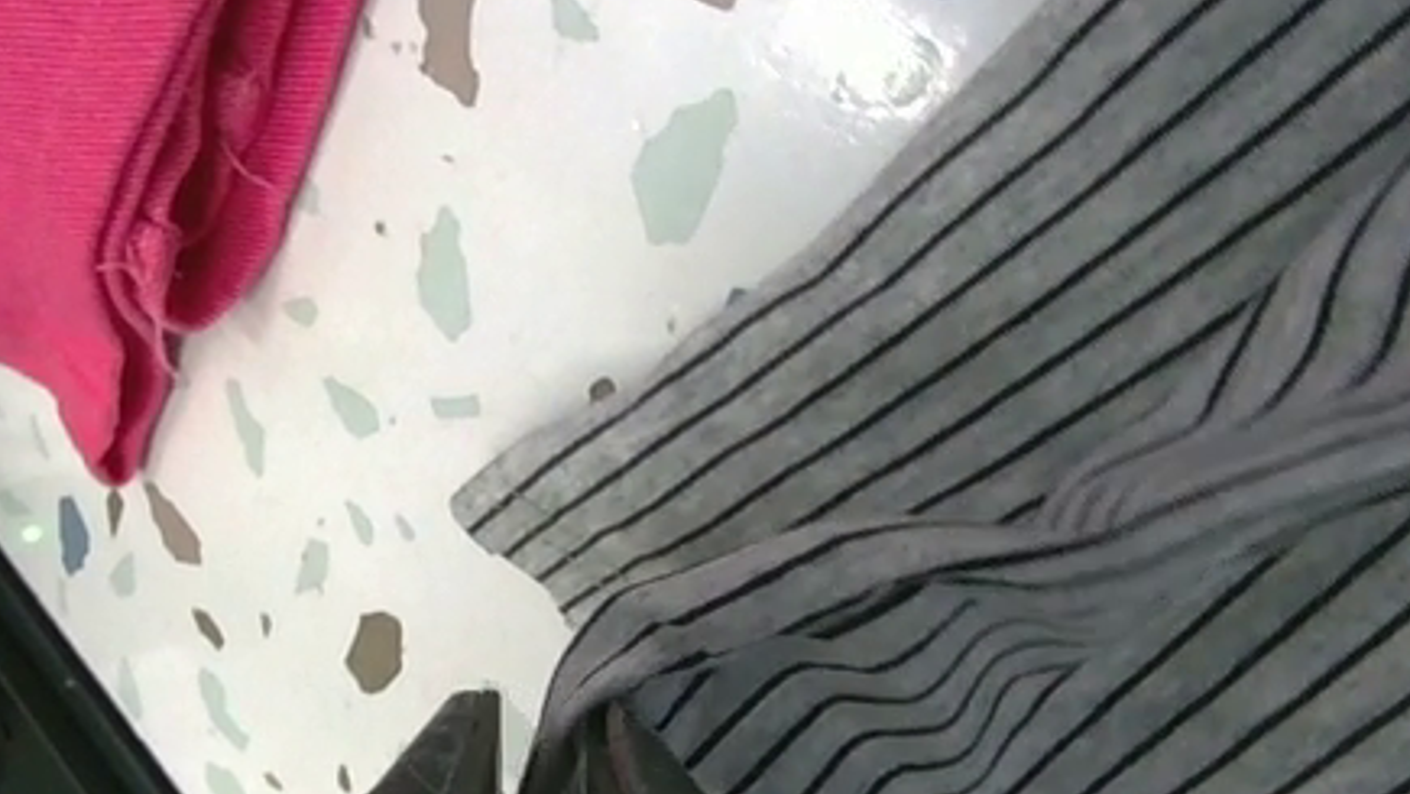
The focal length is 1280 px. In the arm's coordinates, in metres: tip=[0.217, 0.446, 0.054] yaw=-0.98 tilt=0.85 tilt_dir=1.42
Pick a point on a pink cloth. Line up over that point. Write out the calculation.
Pink cloth: at (1, 27)
Where the gripper would land: (651, 658)
Offset right in the image ≈ -0.120 m
Offset up in the image ≈ 0.079 m
Image right, in the arm's axes = (cos(yaw), sin(yaw)) = (cos(-0.98), sin(-0.98)) = (0.557, -0.830)
Image up, in the arm's axes = (-sin(yaw), cos(yaw)) = (0.830, 0.557)
Move = offset right × image right + offset up × image up = -0.120 × (0.557, -0.830) + 0.079 × (0.830, 0.557) = (-0.001, 0.144) m
New position = tip + move = (0.217, 0.446) + (-0.001, 0.144) = (0.216, 0.590) m
Distance to move = √((-0.001)² + 0.144²) = 0.144 m
Lined up to begin with (within 0.02 m)? 0.144 ≥ 0.02, so no
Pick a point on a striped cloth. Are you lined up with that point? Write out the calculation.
Striped cloth: at (1077, 562)
Where the gripper would land: (651, 658)
Offset right in the image ≈ 0.047 m
Offset up in the image ≈ 0.020 m
Image right, in the arm's axes = (cos(yaw), sin(yaw)) = (cos(-0.98), sin(-0.98)) = (0.557, -0.830)
Image up, in the arm's axes = (-sin(yaw), cos(yaw)) = (0.830, 0.557)
Move = offset right × image right + offset up × image up = 0.047 × (0.557, -0.830) + 0.020 × (0.830, 0.557) = (0.043, -0.028) m
New position = tip + move = (0.217, 0.446) + (0.043, -0.028) = (0.260, 0.418) m
Distance to move = √(0.043² + (-0.028)²) = 0.051 m
Lined up (within 0.02 m)? 0.051 ≥ 0.02, so no
